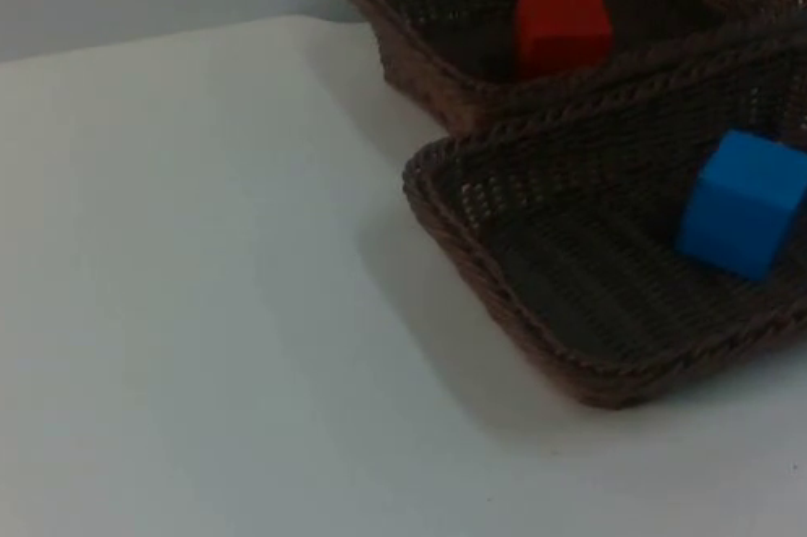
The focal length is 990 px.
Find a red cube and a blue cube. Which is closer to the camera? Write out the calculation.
Red cube: at (565, 34), depth: about 59.3 cm
Blue cube: at (752, 185), depth: about 50.6 cm
Compare the depths: 50.6 < 59.3
Answer: blue cube
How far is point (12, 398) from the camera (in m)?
0.521
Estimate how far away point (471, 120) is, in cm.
56.4
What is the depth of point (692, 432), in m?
0.490
